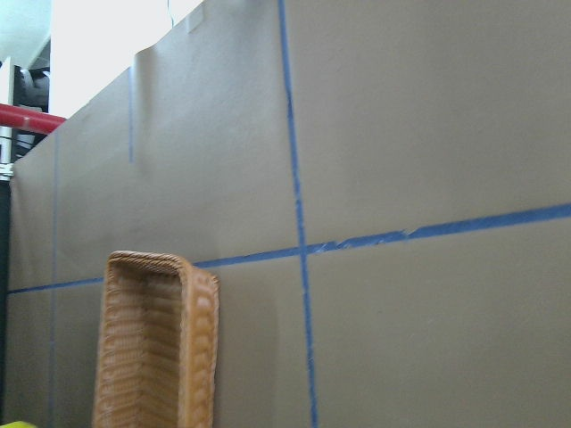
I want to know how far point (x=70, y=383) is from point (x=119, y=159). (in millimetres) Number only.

399

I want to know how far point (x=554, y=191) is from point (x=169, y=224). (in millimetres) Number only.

462

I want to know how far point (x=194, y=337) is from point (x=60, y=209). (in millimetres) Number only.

523

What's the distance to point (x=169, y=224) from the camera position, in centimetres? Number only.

58.7

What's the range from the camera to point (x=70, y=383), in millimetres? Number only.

714

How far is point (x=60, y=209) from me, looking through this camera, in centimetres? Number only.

82.2

